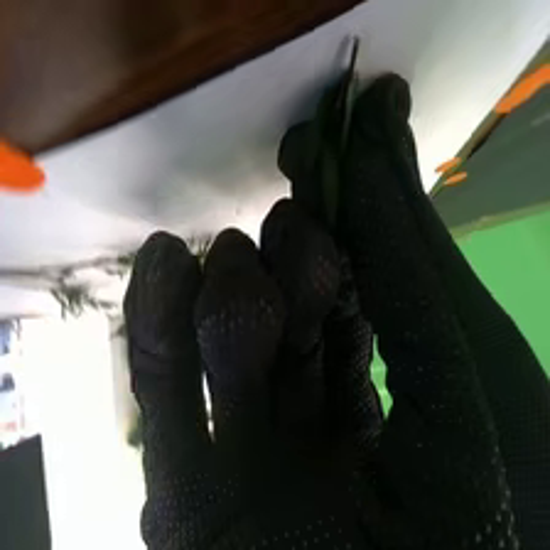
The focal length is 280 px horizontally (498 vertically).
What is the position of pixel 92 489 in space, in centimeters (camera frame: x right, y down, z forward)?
(-177.1, 116.3, 262.3)

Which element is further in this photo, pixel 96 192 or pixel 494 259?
pixel 494 259

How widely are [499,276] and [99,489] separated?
126.73 inches

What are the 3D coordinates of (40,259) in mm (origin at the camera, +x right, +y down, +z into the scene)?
(-113, -4, 130)

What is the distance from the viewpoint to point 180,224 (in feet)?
0.453

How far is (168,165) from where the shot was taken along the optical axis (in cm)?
9.9

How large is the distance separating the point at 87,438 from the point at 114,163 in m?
3.259

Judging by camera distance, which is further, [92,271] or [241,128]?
[92,271]

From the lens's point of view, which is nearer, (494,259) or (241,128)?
(241,128)

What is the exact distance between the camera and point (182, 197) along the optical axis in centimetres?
12.1

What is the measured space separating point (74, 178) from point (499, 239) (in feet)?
4.689

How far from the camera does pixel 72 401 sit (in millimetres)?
2684

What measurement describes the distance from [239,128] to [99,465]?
10.621 ft

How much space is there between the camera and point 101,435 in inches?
104.60

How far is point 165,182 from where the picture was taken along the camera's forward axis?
10.7cm

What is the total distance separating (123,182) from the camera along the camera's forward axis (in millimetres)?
100

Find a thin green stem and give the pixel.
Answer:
[330,178]

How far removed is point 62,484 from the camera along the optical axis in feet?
8.650
